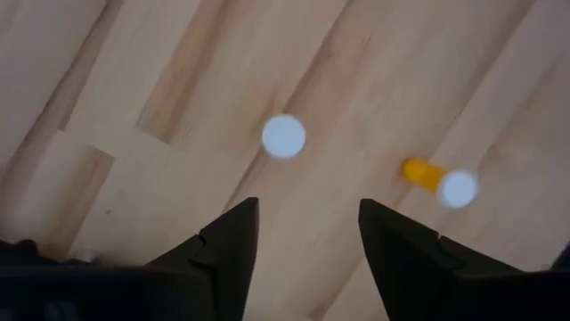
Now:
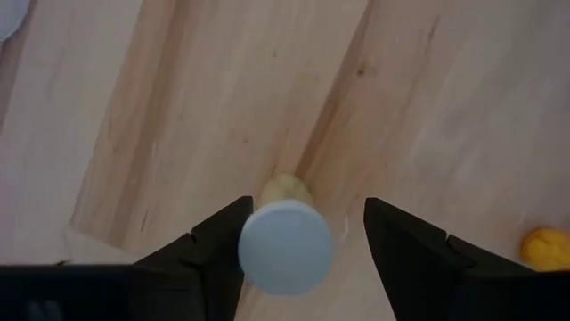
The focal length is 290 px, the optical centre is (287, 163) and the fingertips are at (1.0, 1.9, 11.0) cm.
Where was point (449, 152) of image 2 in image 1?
[371, 109]
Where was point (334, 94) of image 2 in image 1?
[312, 68]
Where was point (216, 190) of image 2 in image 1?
[235, 115]
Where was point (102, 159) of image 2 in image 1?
[165, 81]
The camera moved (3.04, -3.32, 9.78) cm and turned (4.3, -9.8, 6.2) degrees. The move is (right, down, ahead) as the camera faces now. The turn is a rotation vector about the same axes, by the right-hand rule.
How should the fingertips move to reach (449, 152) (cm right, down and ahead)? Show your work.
Same point in image 1: (371, 109)
Lens distortion: small
Without the rotation = (371, 109) rotated by (-4.3, 9.8, -6.2) degrees = (421, 117)
Disparity in y = 117 − 152 = -35 px
Pixels from centre = 117 − 163 = -46 px
Depth = (focal length × move down − pixels from centre × move ahead) / disparity = (290 × (-3.32) − (-46) × 9.78) / (-35) = (-962.8 − (-449.88)) / (-35) = -512.92 / (-35) = 14.7 cm
Right of the camera = (x − centre x) × depth / focal length = (449 − 287) × 14.7 / 290 = 8.2 cm
Down from the camera = (y − centre y) × depth / focal length = (152 − 163) × 14.7 / 290 = -0.6 cm
Offset = (right, down, depth) − fingertips = (8.2, -0.6, 14.7) − (1.0, 1.9, 11.0) = (7.2, -2.5, 3.7) cm
Between the fingers? no
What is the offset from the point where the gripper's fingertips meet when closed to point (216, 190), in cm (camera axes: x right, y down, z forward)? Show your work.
Same point in image 1: (235, 115)
Lens distortion: small
Without the rotation = (235, 115) rotated by (-4.3, 9.8, -6.2) degrees = (282, 141)
Disparity in x = 282 − 216 = 66 px
Pixels from centre = 282 − 287 = -5 px
Depth = (focal length × move right − pixels from centre × move ahead) / disparity = (290 × 3.04 − (-5) × 9.78) / 66 = (881.6 − (-48.9)) / 66 = 930.5 / 66 = 14.1 cm
Right of the camera = (x − centre x) × depth / focal length = (216 − 287) × 14.1 / 290 = -3.5 cm
Down from the camera = (y − centre y) × depth / focal length = (190 − 163) × 14.1 / 290 = 1.3 cm
Offset = (right, down, depth) − fingertips = (-3.5, 1.3, 14.1) − (1.0, 1.9, 11.0) = (-4.5, -0.6, 3.1) cm
Between the fingers? no
